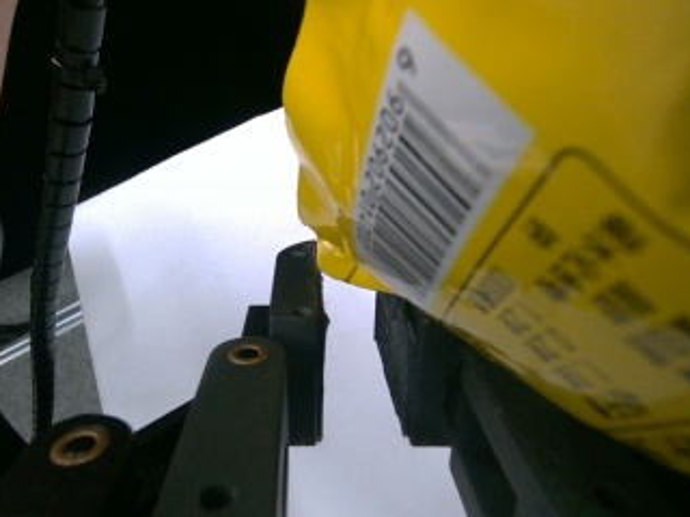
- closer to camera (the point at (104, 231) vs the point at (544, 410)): The point at (544, 410)
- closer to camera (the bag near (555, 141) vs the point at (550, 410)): The bag near (555, 141)
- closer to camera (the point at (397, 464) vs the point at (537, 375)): The point at (537, 375)
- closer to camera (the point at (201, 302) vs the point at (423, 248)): The point at (423, 248)
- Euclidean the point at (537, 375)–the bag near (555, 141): 3.5 cm
